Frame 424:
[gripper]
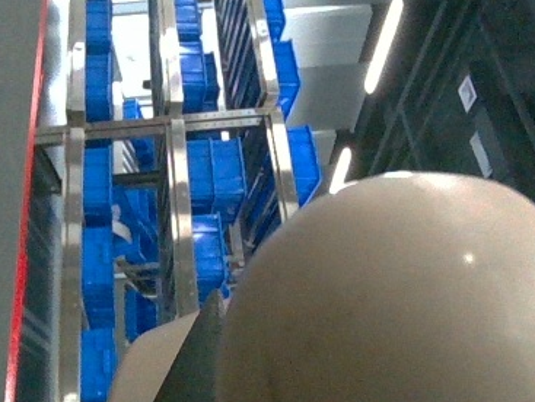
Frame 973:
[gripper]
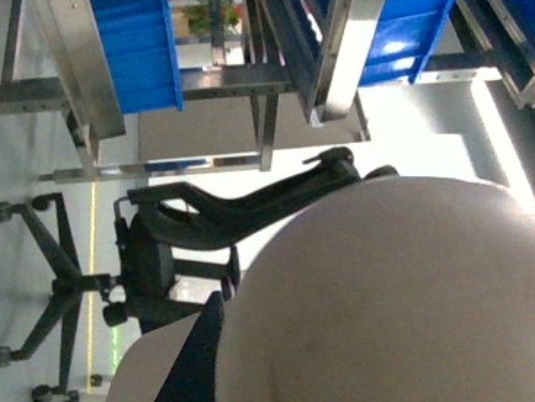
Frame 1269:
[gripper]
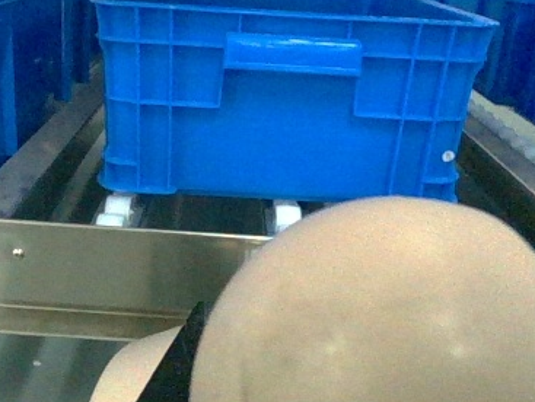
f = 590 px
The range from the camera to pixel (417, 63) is 45.3cm.
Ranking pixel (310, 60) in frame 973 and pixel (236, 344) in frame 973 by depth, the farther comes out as pixel (310, 60) in frame 973.
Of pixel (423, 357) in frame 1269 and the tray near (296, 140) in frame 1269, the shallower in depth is pixel (423, 357) in frame 1269.
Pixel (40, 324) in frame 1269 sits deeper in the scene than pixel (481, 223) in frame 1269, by 37.2cm.
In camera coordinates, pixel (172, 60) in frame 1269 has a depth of 44.4cm.
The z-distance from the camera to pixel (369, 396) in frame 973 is 6.8cm.
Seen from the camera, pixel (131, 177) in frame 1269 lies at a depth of 49.5cm.
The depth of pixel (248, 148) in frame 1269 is 48.8cm.
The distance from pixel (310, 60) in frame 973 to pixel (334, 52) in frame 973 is 16.4cm.
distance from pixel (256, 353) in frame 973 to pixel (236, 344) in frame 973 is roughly 0.4cm
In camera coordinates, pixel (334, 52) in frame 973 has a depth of 128.7cm.
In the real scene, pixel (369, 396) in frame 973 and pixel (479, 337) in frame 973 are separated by 1.4cm, point to point.
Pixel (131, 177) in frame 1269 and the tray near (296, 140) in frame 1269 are 14.3cm apart.
